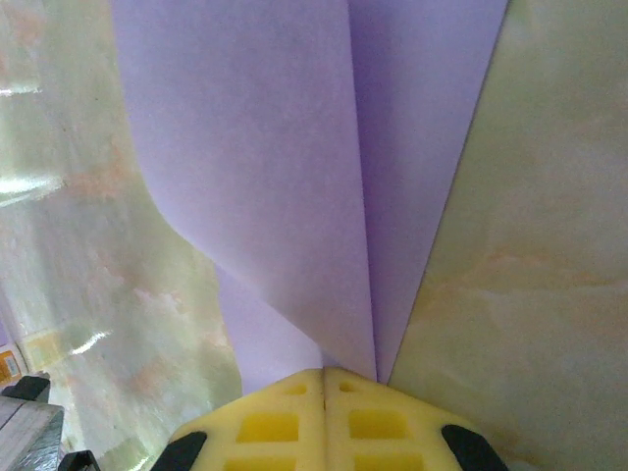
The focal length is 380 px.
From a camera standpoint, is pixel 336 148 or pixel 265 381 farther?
pixel 265 381

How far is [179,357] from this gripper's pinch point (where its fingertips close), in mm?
83

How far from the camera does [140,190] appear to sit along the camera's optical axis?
13.2 centimetres

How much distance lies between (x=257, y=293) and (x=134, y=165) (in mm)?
72

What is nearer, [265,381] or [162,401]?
[265,381]

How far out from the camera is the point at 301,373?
0.09 meters

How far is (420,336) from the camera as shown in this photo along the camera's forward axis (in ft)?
0.24

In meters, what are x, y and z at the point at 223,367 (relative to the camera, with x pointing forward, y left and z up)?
(0.130, 0.032, -0.045)

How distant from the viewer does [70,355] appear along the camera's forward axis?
11.48 inches

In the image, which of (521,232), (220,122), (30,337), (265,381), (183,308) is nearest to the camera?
(521,232)

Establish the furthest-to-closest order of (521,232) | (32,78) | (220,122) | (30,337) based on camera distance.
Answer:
(30,337) > (32,78) > (220,122) > (521,232)

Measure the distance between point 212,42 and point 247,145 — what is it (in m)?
0.02

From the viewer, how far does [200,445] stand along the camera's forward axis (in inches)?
2.35

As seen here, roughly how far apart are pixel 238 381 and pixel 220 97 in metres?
0.09

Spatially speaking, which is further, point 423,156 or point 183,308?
point 183,308

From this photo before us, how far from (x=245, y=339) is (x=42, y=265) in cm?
23.2

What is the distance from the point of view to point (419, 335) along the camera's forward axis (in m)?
0.07

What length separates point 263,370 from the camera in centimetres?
10.6

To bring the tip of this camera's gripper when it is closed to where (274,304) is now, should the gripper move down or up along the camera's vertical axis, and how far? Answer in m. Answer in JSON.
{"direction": "up", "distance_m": 0.021}

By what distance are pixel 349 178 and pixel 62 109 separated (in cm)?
15.0

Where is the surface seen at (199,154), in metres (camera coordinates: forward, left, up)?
(0.083, 0.025, 0.018)

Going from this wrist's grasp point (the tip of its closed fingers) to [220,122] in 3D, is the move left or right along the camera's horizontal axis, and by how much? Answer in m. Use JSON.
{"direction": "left", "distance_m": 0.021}

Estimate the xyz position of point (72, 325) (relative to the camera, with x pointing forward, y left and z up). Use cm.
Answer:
(25.8, 16.7, -6.1)

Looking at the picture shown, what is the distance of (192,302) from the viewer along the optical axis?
0.13 metres

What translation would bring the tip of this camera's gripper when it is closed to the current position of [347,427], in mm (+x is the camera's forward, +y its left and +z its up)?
(-28, -4, 4)

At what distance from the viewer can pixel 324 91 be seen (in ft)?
0.21

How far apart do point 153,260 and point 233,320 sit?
5.1cm
